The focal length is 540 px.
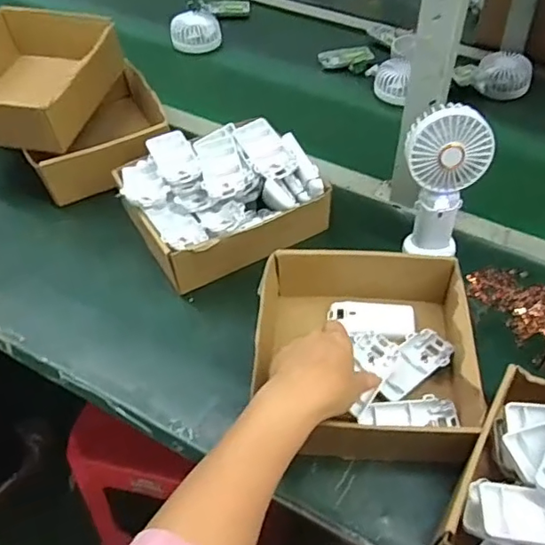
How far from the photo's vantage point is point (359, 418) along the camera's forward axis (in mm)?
500

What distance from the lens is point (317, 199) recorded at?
643mm

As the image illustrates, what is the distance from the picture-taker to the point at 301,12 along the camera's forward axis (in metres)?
1.127

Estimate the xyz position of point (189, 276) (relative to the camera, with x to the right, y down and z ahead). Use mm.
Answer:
(-88, 7, 607)

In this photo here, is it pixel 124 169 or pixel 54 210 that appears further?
pixel 54 210

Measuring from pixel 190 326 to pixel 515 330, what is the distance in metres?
0.365

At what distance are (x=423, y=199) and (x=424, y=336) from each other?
0.158 meters

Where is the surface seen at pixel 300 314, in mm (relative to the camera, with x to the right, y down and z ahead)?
(34, 49, 602)

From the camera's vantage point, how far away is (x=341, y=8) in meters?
1.158

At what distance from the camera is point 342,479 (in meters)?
0.484

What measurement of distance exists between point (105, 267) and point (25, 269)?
0.327ft

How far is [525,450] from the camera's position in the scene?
0.427 m

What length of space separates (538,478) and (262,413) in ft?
0.718

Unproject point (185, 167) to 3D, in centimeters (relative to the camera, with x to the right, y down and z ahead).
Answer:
(-10.0, -12.2, 66.2)

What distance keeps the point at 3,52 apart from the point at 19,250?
1.025ft

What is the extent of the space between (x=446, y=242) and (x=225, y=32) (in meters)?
0.682

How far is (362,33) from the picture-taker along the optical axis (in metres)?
1.046

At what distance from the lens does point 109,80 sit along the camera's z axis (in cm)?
81.2

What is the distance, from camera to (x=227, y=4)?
1147 millimetres
